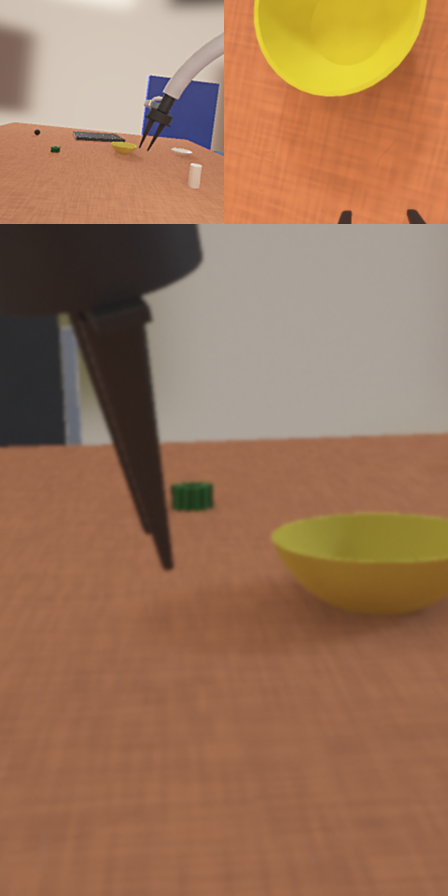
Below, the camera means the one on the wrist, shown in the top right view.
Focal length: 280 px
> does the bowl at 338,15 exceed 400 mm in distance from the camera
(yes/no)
no
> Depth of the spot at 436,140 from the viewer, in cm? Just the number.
18
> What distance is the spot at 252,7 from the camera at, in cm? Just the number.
23
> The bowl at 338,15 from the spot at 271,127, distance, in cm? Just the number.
9
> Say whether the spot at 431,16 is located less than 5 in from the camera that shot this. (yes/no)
no
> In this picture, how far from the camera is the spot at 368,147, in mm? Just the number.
192
